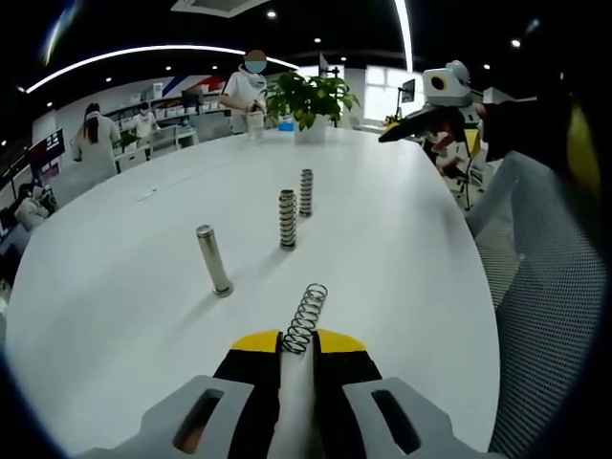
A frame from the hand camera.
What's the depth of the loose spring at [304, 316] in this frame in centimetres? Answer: 13.5 cm.
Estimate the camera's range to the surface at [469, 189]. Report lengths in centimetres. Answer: 256.4 cm.
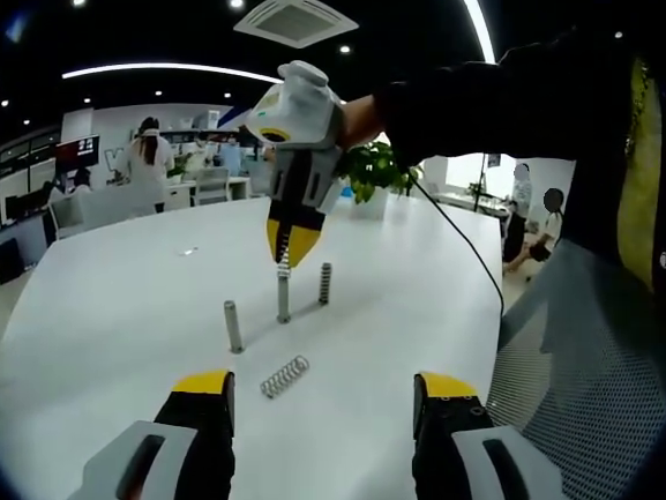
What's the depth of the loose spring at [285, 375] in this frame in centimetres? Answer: 20.3 cm.
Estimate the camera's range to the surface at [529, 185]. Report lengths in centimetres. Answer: 264.5 cm.
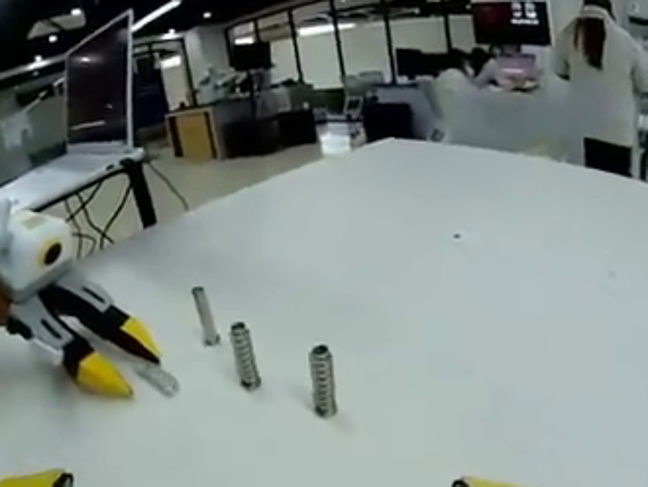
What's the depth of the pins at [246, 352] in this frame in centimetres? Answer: 30.1 cm.
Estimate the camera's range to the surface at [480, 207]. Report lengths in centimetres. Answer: 65.6 cm.
